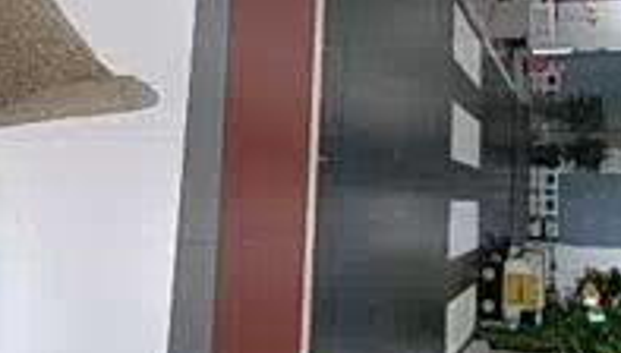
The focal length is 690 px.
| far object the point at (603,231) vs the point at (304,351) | the point at (603,231) |
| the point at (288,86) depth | 281 centimeters |
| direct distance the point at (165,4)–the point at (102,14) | 7 centimeters |
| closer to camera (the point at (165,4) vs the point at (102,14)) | the point at (102,14) |
